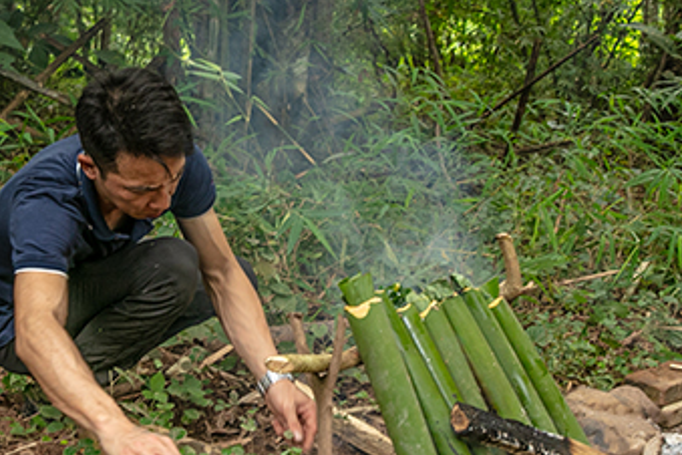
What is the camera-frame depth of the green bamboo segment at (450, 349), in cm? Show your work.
Opposite edges: (429, 304), (480, 408)
Real size across the view: about 37.5 cm
Size in the image = sqrt((480 - 429)^2 + (408 - 304)^2) = 116 px
Focal length: about 890 px
Distance from the camera = focal length * real size / size in the image = 890 * 37.5 / 116 = 287.7 cm
